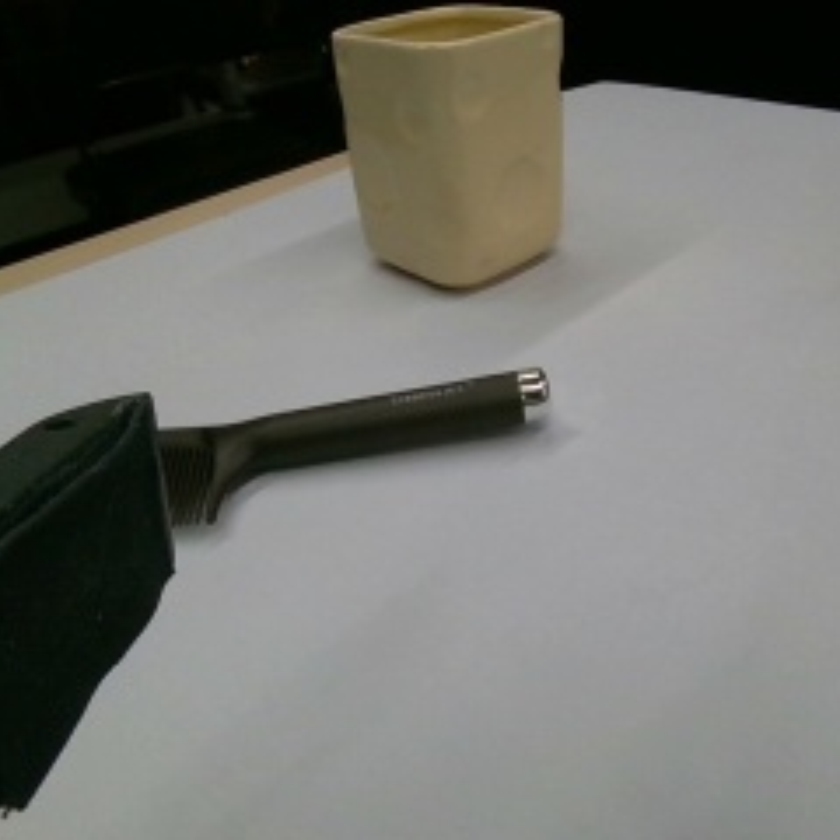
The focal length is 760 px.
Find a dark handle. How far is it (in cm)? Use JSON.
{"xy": [460, 411], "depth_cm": 25.6}
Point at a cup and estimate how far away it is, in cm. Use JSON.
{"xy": [449, 68], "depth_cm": 29.6}
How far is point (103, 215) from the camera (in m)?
1.20
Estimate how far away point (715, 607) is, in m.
0.20
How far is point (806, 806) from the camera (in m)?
0.16
